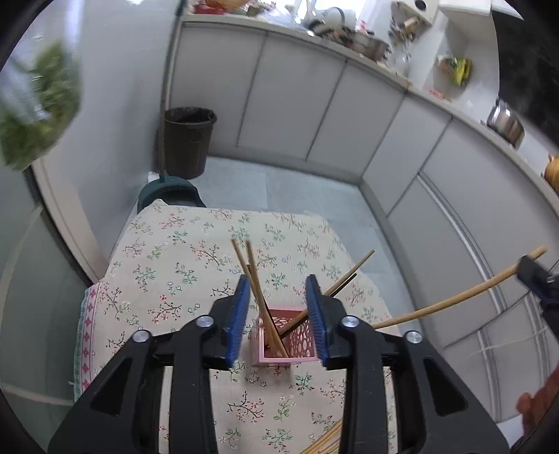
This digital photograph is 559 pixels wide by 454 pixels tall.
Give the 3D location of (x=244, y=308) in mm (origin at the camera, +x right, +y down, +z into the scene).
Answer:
(-17, 39, 98)

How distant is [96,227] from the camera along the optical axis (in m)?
0.470

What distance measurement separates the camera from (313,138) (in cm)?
111.2

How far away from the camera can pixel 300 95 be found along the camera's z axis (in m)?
0.920

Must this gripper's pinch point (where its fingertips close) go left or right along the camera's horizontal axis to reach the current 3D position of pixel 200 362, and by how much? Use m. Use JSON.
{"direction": "left", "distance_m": 0.026}

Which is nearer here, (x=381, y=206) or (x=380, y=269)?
(x=380, y=269)

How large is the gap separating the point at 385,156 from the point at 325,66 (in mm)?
614

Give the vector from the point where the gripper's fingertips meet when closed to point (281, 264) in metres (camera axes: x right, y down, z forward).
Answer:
(0.005, 0.040, 0.311)

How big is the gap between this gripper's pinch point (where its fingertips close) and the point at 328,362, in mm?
68

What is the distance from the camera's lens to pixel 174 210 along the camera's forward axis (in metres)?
0.457

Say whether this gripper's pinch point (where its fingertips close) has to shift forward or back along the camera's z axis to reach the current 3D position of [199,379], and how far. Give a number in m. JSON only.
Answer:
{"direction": "back", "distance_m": 0.080}

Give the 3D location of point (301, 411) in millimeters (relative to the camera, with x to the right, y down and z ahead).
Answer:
(35, 294, 250)

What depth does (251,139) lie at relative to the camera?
109.2 cm

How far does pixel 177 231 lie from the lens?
415 mm

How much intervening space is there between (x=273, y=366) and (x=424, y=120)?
3.812 feet

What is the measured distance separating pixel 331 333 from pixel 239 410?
0.954ft

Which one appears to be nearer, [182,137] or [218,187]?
[182,137]

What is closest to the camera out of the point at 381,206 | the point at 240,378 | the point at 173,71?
the point at 240,378

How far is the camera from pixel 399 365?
0.200 feet

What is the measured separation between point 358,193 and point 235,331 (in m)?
1.402

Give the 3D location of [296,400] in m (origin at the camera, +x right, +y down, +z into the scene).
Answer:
(0.027, 0.276, 0.265)

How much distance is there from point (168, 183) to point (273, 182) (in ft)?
1.819

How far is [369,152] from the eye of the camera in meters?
1.190

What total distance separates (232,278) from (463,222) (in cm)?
82.8

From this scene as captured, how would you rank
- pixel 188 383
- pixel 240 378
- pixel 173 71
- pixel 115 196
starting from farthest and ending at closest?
1. pixel 173 71
2. pixel 115 196
3. pixel 240 378
4. pixel 188 383

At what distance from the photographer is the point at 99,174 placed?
1.447ft

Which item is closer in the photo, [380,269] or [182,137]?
[182,137]
